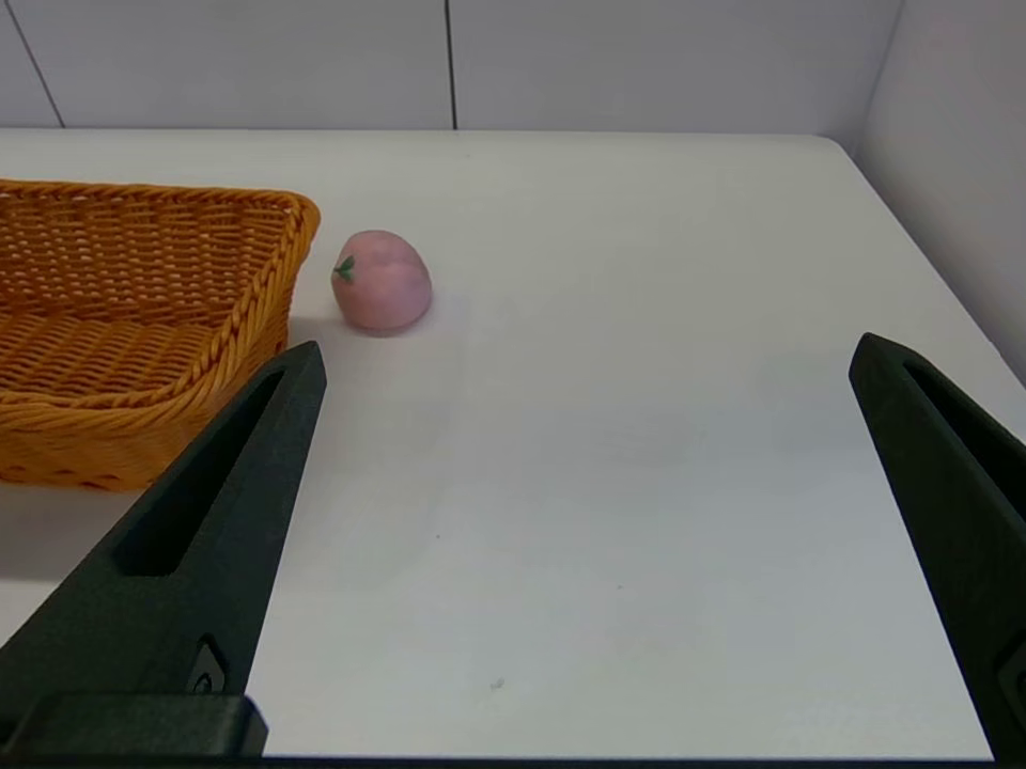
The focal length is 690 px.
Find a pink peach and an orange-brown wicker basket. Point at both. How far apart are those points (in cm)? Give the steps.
Pink peach: pixel (381, 279), depth ≈ 40.4 cm
Orange-brown wicker basket: pixel (56, 319), depth ≈ 43.2 cm
Offset in the image plane ≈ 21.2 cm
Depth offset = 43.2 - 40.4 = 2.8 cm
Distance = √(offset in the image plane² + depth offset²) = √(21.2² + 2.8²) = 21.4 cm
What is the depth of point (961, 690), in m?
0.252
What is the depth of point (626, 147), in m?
0.638
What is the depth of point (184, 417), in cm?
27.9
